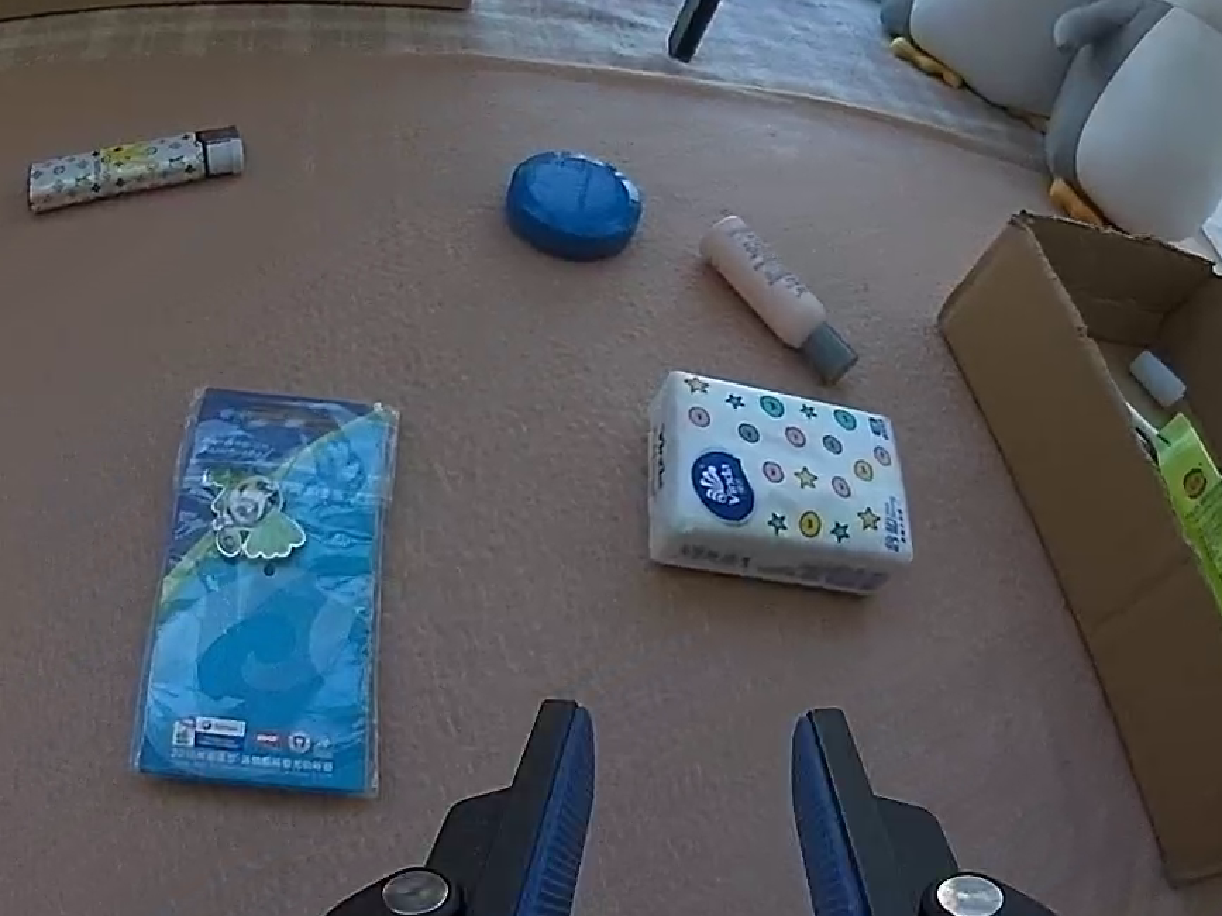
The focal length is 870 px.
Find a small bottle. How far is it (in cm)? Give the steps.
Location: (730, 247)
Edge pixels: (712, 227), (847, 369)
Apparent span = sqrt((847 - 712)**2 + (369 - 227)**2) = 196 px
Actual span ~ 7.3 cm
Depth = focal length * actual span / apparent span = 870 * 7.3 / 196 = 32.4 cm
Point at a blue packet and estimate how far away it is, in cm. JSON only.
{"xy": [261, 647], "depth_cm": 18.8}
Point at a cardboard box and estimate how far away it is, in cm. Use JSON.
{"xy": [1043, 329], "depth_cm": 29.7}
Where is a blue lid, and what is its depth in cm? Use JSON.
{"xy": [574, 209], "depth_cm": 29.6}
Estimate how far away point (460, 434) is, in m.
0.246
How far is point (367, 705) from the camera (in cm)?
19.1
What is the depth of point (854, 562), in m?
0.248
